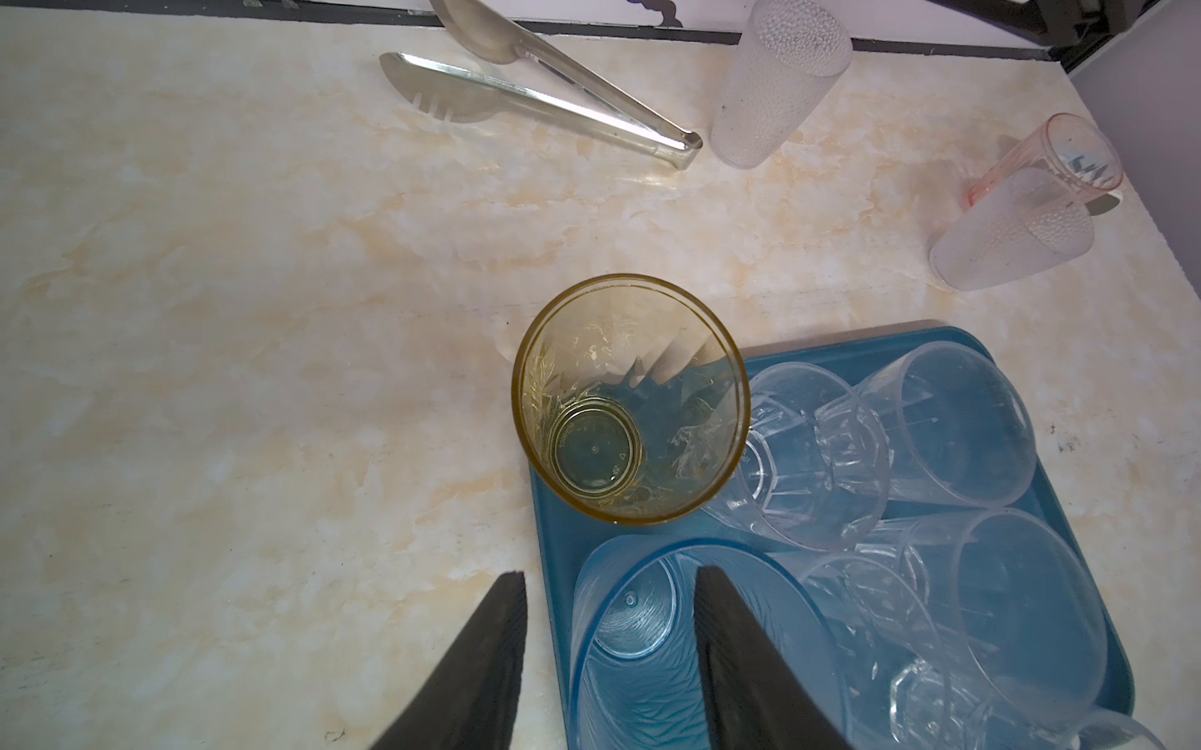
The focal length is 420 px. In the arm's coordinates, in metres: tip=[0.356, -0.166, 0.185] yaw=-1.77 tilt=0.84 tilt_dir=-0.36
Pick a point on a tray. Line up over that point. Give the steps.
Tray: at (552, 539)
Going straight down, the gripper lands at: (555, 553)
Error right in the picture ≈ -0.002 m
Error up in the picture ≈ 0.007 m
Picture right, in the arm's axes = (cos(yaw), sin(yaw)) = (cos(-1.77), sin(-1.77)) = (-0.198, -0.980)
Picture up, in the arm's axes = (-sin(yaw), cos(yaw)) = (0.980, -0.198)
Move = error right × picture right + error up × picture up = -0.002 × (-0.198, -0.980) + 0.007 × (0.980, -0.198) = (0.007, 0.001) m
New position = tip + move = (0.356, -0.166) + (0.007, 0.001) = (0.363, -0.165) m
Length of the move = √(0.007² + 0.001²) = 0.007 m
Lined up already (within 0.02 m)? 0.007 < 0.02, so yes
